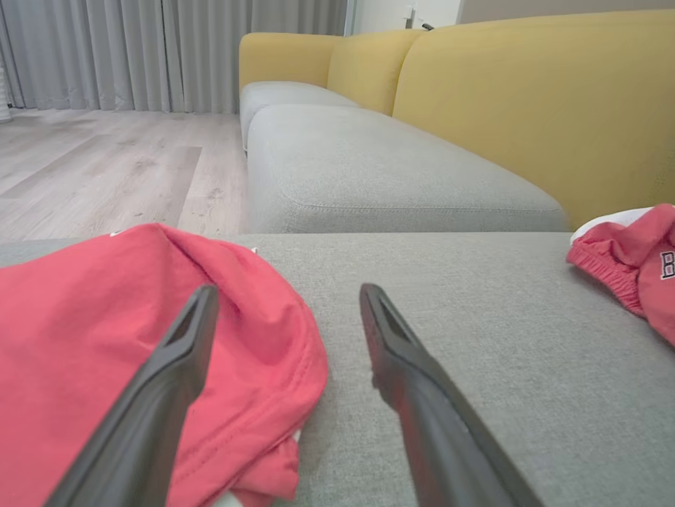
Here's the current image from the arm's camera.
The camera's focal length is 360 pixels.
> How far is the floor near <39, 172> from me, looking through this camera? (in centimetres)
roughly 147.5 cm
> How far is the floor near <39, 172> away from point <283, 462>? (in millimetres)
roughly 1961 mm
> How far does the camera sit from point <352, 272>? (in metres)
roughly 0.310 m
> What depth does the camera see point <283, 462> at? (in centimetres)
roughly 13.6 cm
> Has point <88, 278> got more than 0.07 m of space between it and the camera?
yes
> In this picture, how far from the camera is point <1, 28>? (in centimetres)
roughly 248.6 cm
